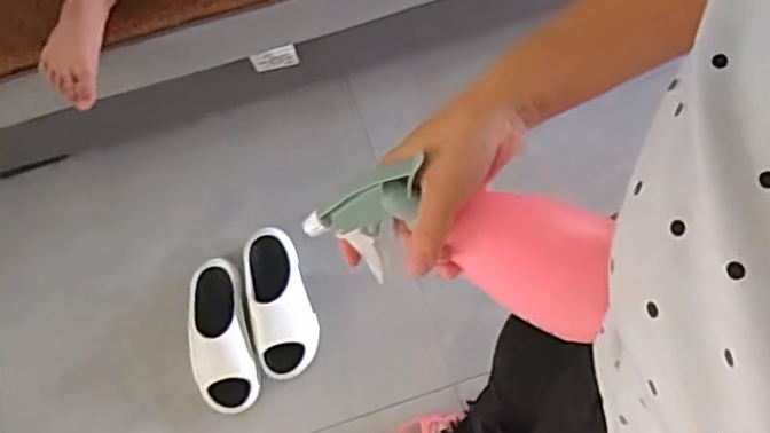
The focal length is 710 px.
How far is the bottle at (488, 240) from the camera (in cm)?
44.5
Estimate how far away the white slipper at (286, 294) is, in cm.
129.2
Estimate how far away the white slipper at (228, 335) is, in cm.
127.7
